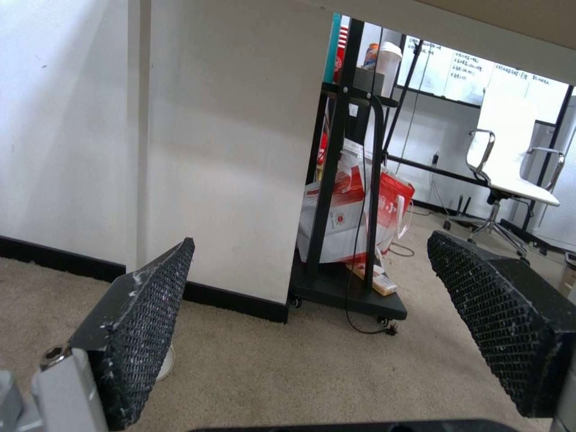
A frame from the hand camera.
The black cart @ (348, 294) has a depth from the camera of 95.4 cm.
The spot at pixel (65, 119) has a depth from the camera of 76.3 cm.
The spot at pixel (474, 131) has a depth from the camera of 225.4 cm.
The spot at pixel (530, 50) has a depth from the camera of 64.4 cm.
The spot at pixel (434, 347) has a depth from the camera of 100.7 cm.
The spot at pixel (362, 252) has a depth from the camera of 100.5 cm.
